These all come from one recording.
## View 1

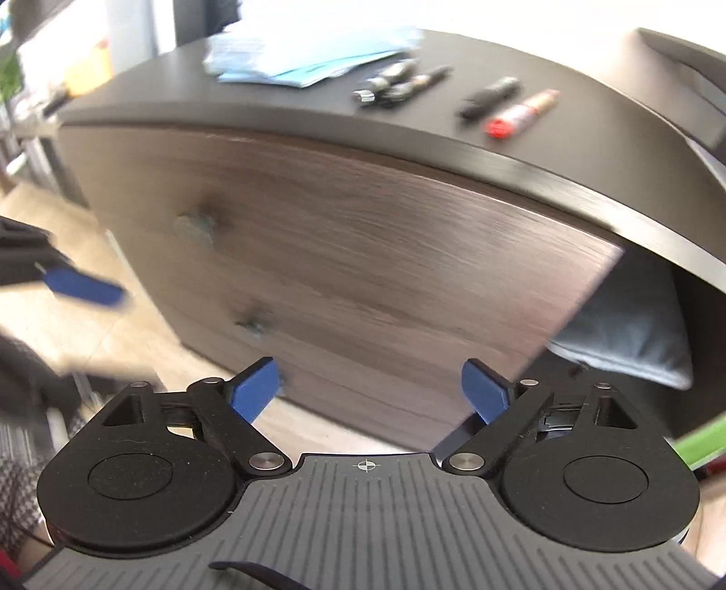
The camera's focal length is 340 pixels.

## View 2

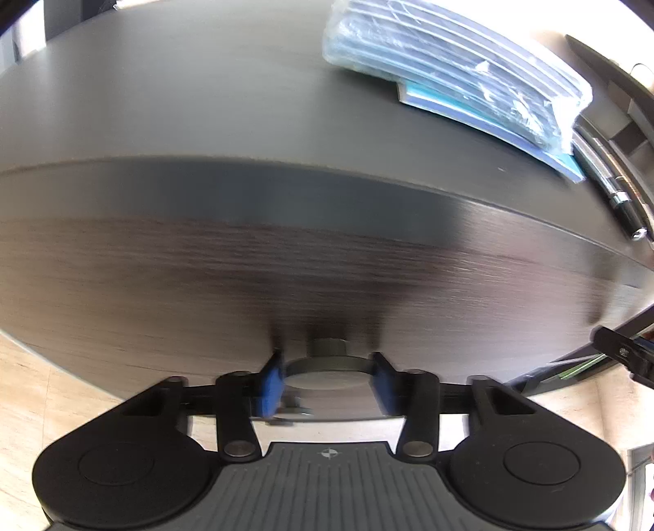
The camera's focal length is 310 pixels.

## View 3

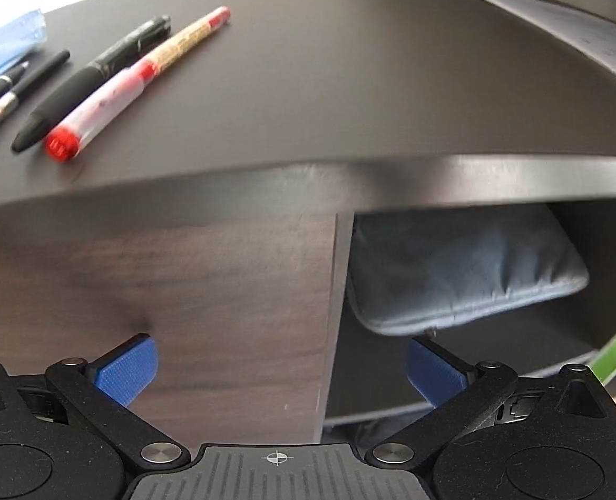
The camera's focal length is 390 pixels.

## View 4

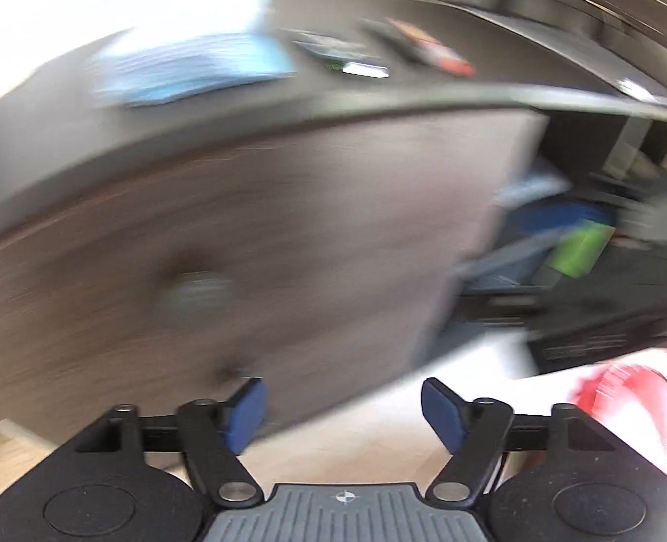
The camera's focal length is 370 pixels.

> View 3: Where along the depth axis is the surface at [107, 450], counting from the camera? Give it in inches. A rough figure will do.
2
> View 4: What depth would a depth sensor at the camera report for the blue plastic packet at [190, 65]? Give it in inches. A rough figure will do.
8
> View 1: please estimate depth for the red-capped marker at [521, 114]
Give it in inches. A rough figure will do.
7
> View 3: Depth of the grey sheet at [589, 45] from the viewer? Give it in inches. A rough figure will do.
9
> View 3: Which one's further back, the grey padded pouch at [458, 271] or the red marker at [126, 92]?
grey padded pouch
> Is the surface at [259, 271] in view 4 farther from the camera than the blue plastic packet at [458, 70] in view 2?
yes
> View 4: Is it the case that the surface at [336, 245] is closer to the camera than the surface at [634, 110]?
yes
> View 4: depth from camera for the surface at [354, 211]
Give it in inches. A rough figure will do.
11
